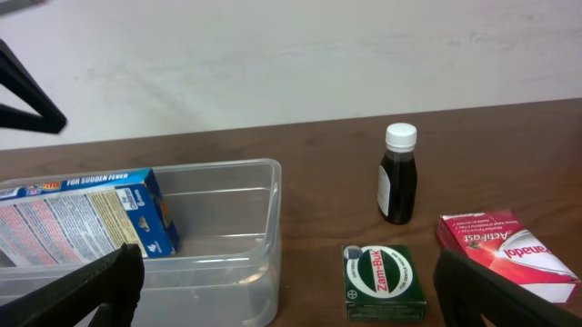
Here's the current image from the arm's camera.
How much space is there between your fingertips and the white cap? Report lengths in inches. Return JSON.

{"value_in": 9.2}

how much further does the gripper need to advance to be level with the green Zam-Buk box @ (385, 296)
Report lengths in inches. Return JSON.

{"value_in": 3.9}

Which one is closer to the fingertips here, the bottle or the container @ (211, 286)? Return JSON.

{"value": "container"}

what's the forward distance to the red box @ (487, 235) from the fingertips along the tool axis
Report lengths in inches. Return JSON.

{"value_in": 5.7}

Which way should you move, and how far in each direction, so you point directly at the green Zam-Buk box @ (385, 296)? Report lengths in inches. Return JSON. Positive means right and down.

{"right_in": 3.1, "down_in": 5.0}

sideways offset the red box @ (487, 235) vs gripper
Report lengths in inches. Return JSON. Count right as positive.

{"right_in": 7.1}

